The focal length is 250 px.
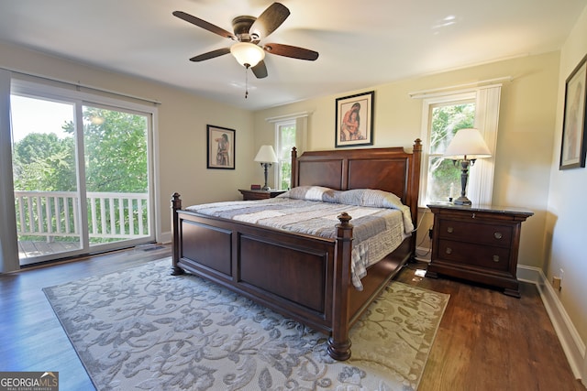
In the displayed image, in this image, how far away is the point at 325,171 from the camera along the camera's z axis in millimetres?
4094

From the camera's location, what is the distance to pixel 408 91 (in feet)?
11.2

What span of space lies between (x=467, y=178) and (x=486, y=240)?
2.80 ft

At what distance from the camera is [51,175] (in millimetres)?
3121

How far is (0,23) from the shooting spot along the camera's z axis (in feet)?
7.47

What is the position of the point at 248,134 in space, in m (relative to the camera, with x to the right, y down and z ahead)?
(-0.97, -1.31, 5.31)

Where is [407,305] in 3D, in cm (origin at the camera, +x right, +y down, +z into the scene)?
(103, 99, 223)

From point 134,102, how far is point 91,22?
1508 mm

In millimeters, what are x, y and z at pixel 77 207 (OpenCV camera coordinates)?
(-2891, 160, 3328)

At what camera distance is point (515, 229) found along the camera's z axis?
2.42 metres

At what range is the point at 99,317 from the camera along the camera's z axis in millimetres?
1961

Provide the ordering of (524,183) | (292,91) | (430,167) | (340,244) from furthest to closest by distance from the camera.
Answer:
(292,91)
(430,167)
(524,183)
(340,244)

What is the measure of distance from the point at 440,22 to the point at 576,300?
2.37 metres

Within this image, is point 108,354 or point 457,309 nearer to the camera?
point 108,354

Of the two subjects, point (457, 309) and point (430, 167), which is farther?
point (430, 167)

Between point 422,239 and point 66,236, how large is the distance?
4792mm

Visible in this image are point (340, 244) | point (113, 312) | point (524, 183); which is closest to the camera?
point (340, 244)

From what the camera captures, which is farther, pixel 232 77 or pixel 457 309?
pixel 232 77

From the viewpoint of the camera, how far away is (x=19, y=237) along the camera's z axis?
2.94 meters

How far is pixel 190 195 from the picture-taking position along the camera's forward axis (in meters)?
4.42

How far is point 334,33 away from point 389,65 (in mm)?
1018

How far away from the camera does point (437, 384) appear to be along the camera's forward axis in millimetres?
1386

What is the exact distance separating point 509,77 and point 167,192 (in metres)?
4.85
